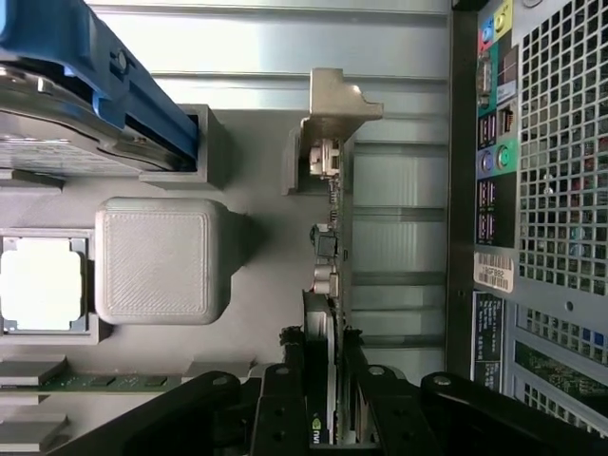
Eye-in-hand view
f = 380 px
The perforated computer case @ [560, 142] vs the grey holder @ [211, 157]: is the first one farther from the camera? no
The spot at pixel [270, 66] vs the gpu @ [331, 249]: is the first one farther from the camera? yes
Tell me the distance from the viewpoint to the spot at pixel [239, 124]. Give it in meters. 0.22 meters.
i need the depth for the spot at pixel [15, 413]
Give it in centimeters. It's roughly 22 centimeters from the lens.
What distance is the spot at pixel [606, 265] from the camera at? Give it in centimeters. Estimated at 13 centimeters.
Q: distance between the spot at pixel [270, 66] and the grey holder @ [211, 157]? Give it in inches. It comes to 3 inches.
